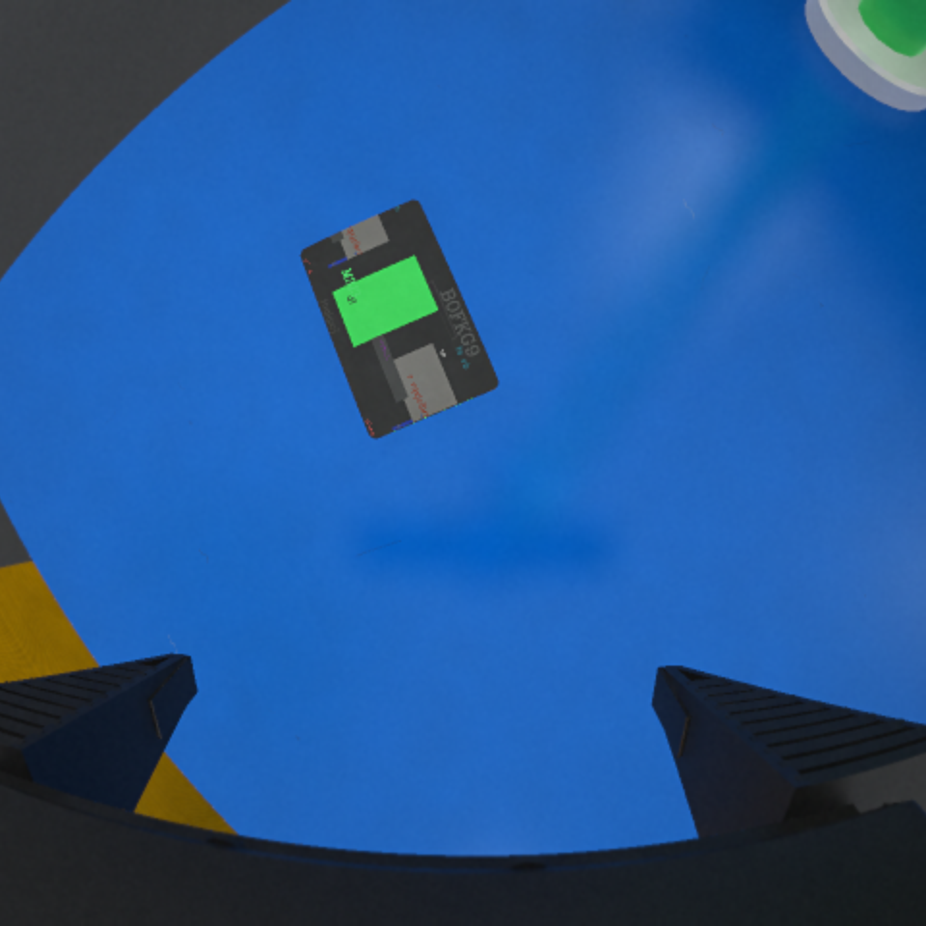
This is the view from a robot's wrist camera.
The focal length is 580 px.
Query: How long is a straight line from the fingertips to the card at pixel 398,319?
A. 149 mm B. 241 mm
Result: A. 149 mm
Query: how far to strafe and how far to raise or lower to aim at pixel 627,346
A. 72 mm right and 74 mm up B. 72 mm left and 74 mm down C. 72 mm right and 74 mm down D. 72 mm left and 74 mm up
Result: A. 72 mm right and 74 mm up
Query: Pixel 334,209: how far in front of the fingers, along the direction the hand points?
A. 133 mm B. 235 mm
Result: A. 133 mm
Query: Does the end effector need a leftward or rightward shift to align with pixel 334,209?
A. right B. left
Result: B. left
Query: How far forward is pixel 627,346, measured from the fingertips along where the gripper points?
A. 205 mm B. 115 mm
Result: B. 115 mm
